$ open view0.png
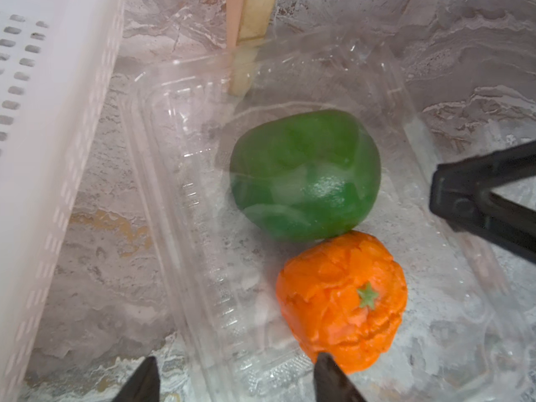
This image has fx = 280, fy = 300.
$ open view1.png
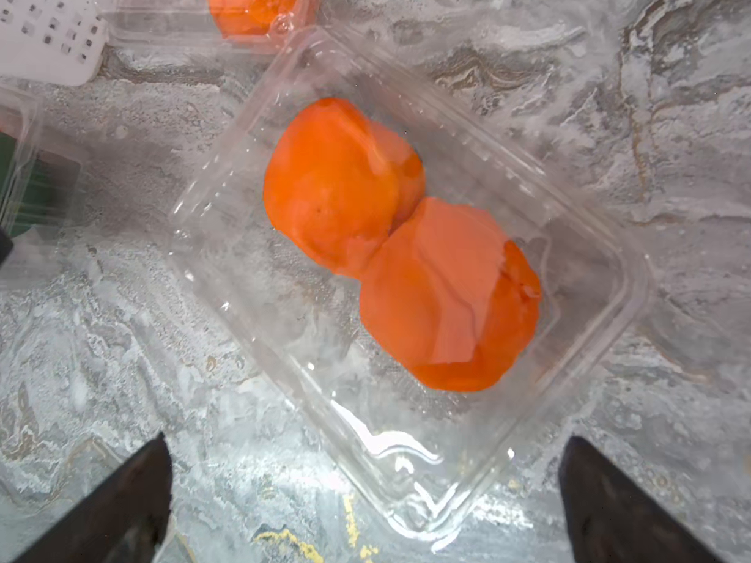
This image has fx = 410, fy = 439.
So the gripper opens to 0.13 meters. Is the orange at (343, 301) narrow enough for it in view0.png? yes
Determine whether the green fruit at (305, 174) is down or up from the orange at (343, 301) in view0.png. up
